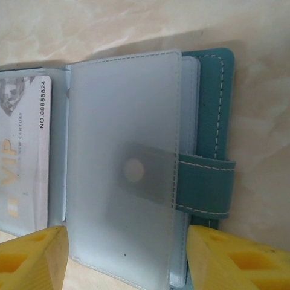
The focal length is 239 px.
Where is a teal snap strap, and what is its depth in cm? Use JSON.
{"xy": [205, 184], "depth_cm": 8.9}
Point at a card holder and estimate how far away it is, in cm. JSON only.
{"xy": [211, 108], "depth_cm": 9.1}
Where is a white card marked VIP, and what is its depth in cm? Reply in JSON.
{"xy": [18, 157], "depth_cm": 13.5}
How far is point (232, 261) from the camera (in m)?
0.06
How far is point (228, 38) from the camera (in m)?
0.09
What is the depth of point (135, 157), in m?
0.10
